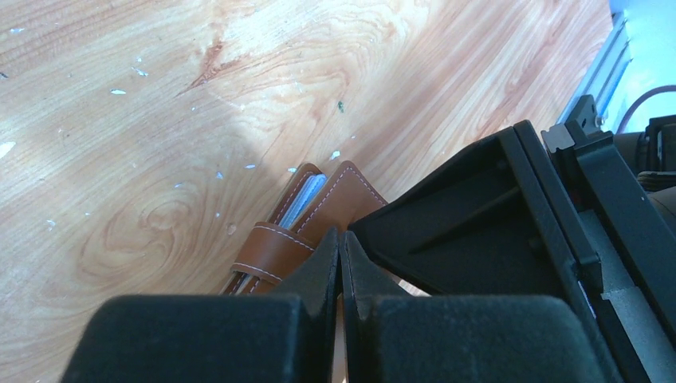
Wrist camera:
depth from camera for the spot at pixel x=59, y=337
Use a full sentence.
From the viewpoint of this photo, the spot at pixel x=59, y=337 is 0.111 metres away.

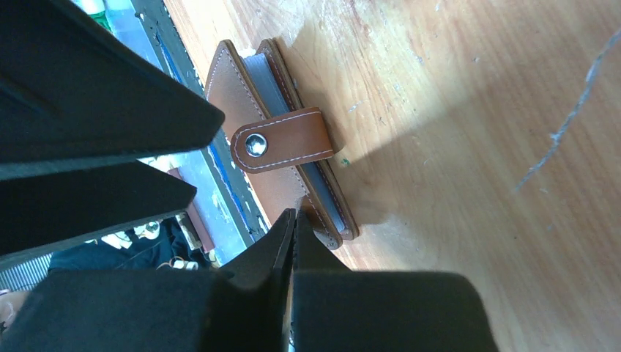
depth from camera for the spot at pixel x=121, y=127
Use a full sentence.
From the viewpoint of this photo, the spot at pixel x=121, y=127 is 0.069 metres away.

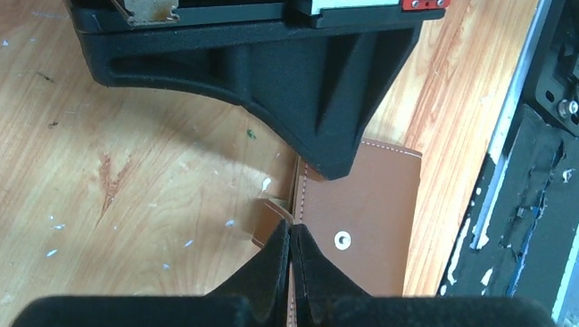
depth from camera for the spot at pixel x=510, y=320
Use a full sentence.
From the viewpoint of this photo, the spot at pixel x=510, y=320 is 0.032 metres away.

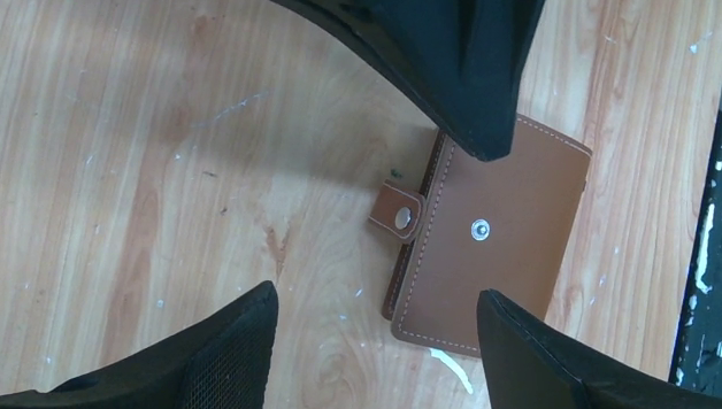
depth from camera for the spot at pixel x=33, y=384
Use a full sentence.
From the viewpoint of this photo, the spot at pixel x=33, y=384 is 0.228 metres away.

